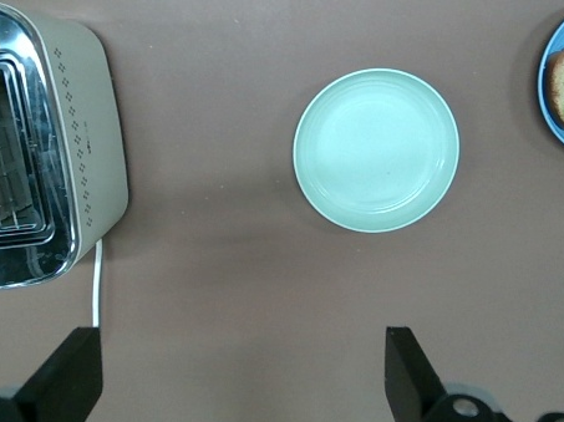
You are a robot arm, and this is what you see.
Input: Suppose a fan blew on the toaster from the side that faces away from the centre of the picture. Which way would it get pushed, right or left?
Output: right
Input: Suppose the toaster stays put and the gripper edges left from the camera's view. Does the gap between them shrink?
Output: yes
